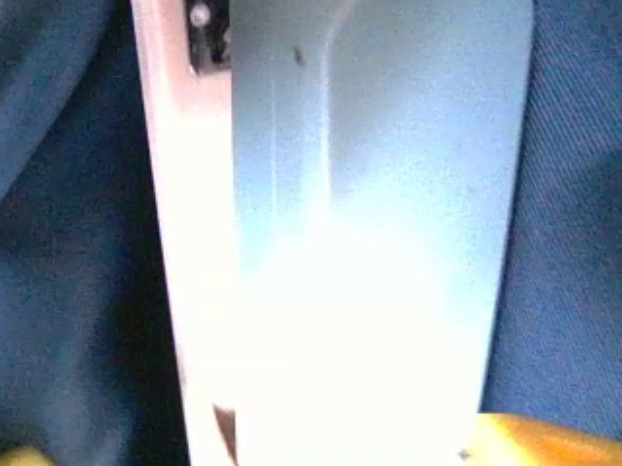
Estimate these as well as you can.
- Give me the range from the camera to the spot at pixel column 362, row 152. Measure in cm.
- I'd estimate 10.8cm.
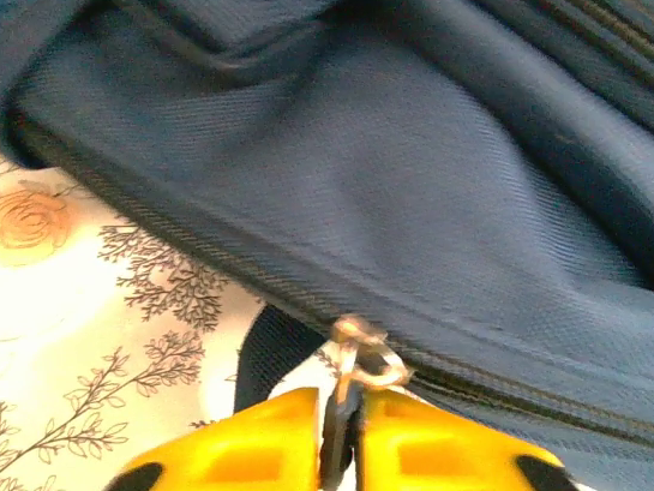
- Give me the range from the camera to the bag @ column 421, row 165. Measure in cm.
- I'd estimate 7.6cm.
